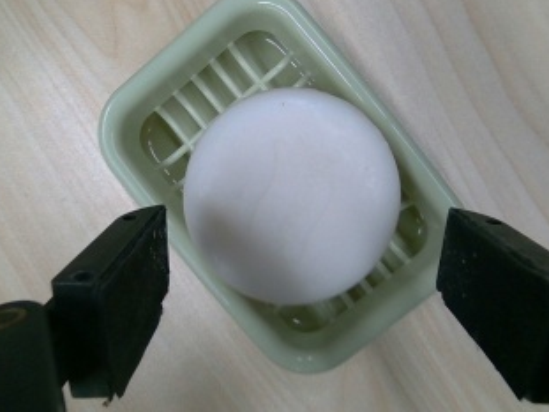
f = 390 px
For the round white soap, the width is 63 mm.
